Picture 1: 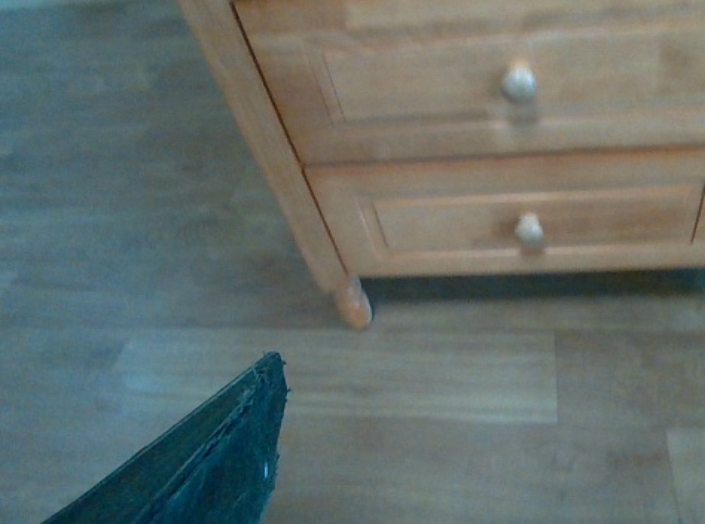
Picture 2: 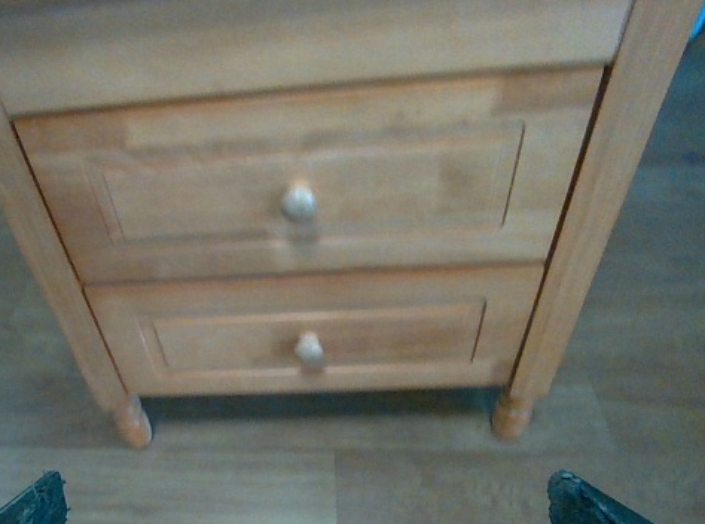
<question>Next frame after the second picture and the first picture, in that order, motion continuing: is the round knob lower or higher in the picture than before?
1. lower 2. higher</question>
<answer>2</answer>
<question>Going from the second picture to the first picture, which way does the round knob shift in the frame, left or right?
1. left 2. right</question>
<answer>2</answer>
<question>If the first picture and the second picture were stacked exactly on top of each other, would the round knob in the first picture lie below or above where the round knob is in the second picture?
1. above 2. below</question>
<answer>1</answer>
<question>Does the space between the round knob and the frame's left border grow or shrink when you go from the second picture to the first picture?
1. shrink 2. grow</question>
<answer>2</answer>
